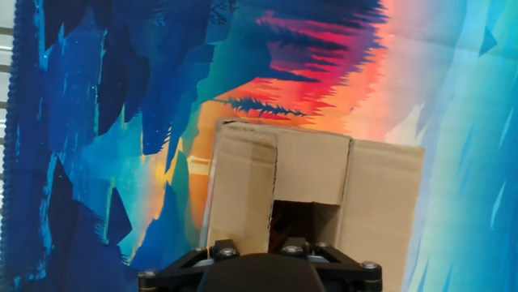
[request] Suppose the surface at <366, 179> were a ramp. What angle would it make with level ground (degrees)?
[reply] 17°
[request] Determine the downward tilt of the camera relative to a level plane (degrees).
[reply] 82°
